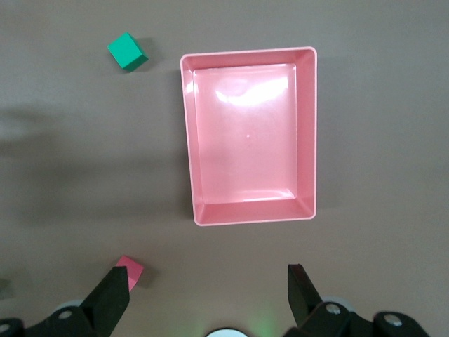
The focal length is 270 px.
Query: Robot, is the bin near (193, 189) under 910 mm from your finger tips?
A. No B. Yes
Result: B
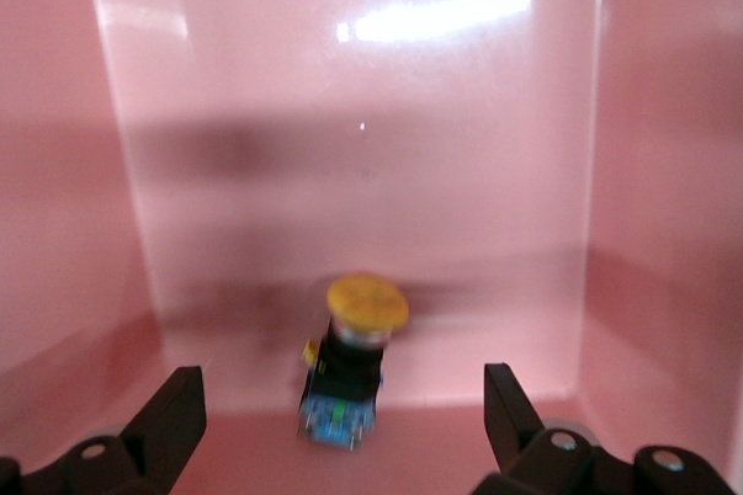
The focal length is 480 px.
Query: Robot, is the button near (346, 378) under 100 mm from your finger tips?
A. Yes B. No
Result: A
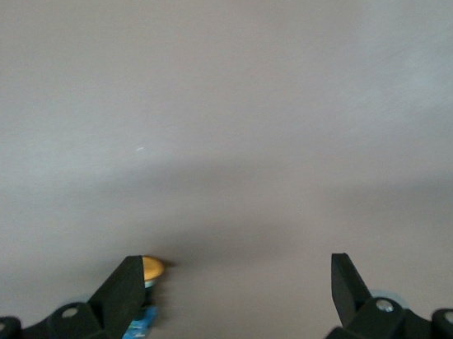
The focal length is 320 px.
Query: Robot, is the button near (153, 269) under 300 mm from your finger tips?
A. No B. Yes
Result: B
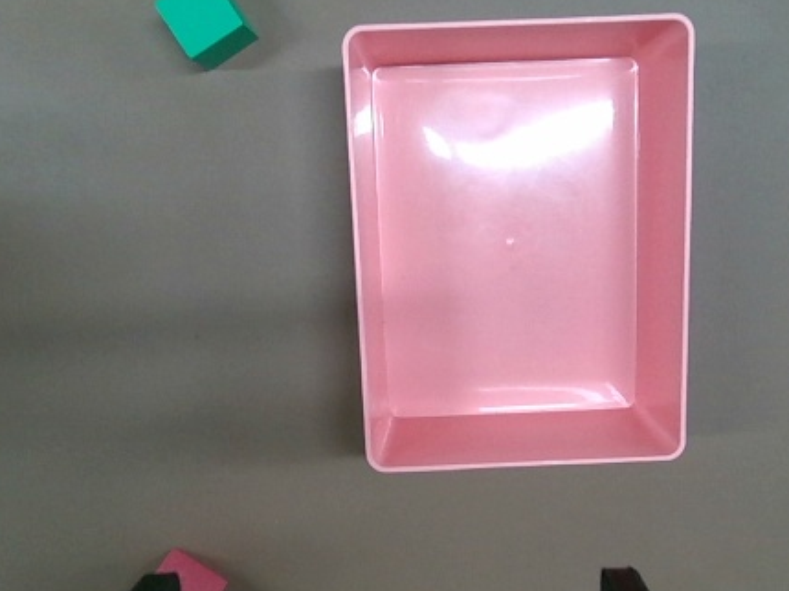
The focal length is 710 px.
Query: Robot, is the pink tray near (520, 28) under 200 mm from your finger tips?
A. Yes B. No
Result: B
